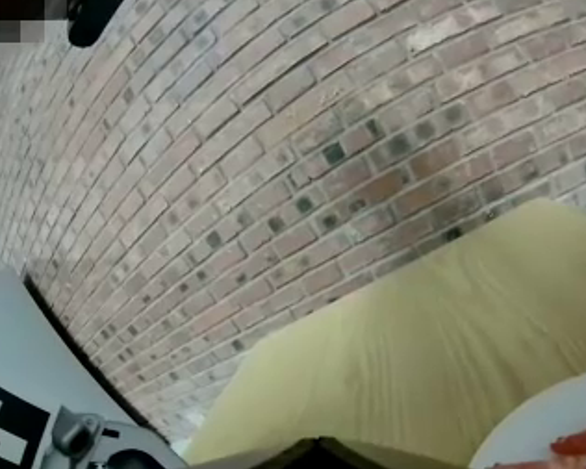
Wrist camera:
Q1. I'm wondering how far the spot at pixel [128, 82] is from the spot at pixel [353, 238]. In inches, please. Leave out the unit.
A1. 29.6

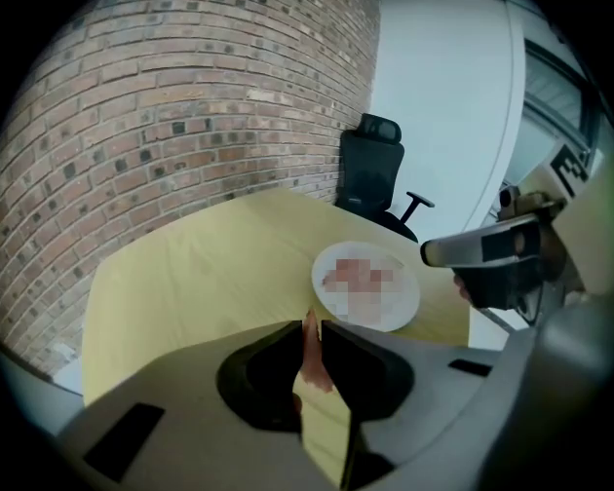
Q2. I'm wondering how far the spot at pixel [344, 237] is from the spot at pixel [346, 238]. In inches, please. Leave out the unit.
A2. 0.2

